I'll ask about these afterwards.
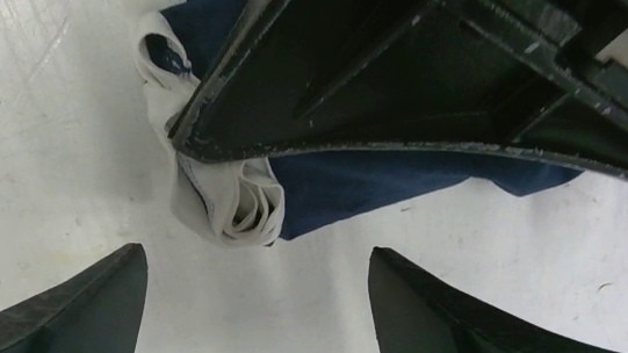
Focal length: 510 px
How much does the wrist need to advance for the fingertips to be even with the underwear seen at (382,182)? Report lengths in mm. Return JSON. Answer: {"estimate_mm": 30}
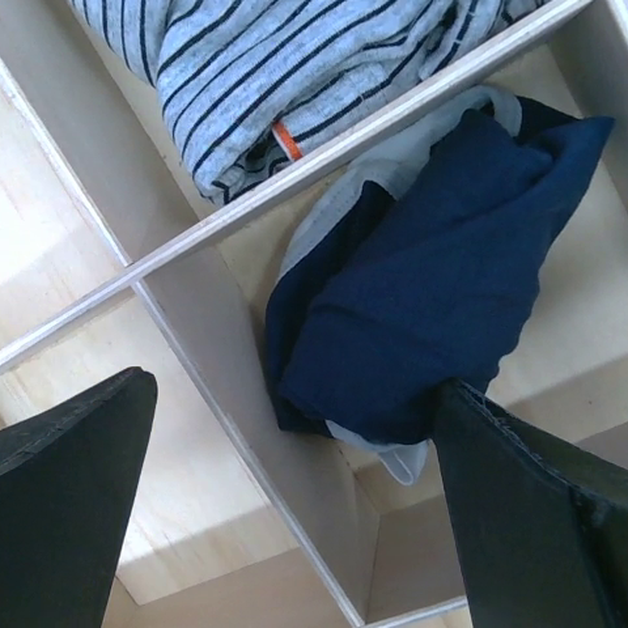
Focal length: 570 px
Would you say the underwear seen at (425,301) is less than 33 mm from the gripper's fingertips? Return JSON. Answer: {"estimate": false}
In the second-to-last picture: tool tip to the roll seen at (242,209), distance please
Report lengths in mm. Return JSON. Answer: {"estimate_mm": 15}
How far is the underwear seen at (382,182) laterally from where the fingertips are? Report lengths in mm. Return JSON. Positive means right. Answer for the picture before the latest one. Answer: {"right_mm": 42}
